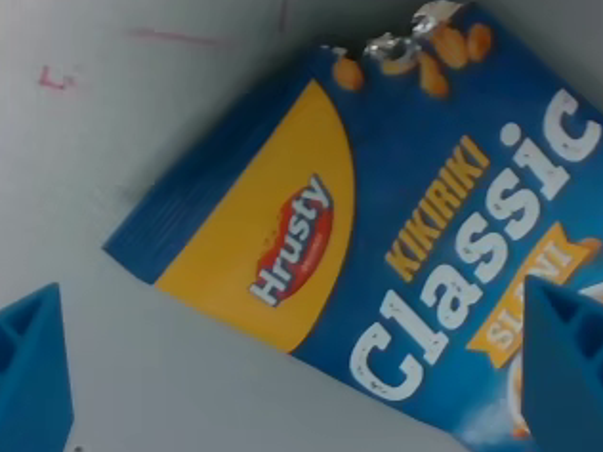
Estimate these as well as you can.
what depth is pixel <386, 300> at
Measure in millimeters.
Approximately 391 mm.
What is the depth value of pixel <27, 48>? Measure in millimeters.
Approximately 390 mm.
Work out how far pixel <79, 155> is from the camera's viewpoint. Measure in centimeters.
Approximately 40.4 cm.
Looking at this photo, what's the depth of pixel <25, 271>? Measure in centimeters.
Approximately 41.9 cm.
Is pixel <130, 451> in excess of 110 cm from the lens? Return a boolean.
False
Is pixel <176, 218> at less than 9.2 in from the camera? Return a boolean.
False
